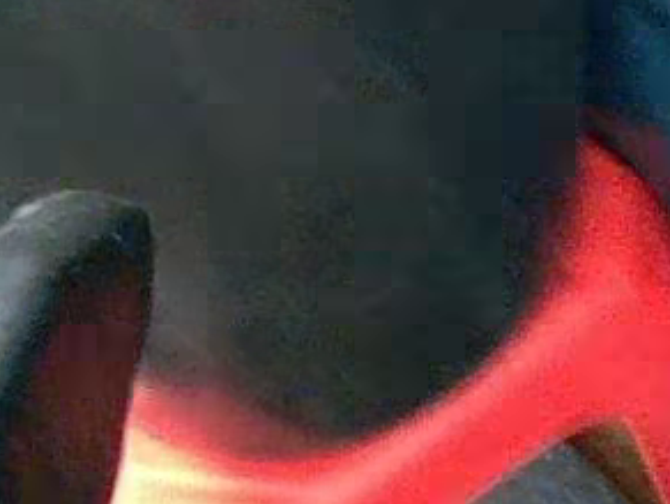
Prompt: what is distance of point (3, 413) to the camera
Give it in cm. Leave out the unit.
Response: 6.3

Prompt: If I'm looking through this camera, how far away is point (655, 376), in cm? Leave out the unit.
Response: 38.4

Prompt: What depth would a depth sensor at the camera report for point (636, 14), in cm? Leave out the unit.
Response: 28.3

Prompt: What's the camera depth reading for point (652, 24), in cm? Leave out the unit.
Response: 27.9

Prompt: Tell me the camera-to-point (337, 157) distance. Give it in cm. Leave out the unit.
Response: 22.7

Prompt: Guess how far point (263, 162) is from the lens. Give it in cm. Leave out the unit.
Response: 22.0

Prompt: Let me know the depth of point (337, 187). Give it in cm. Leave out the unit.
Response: 23.4

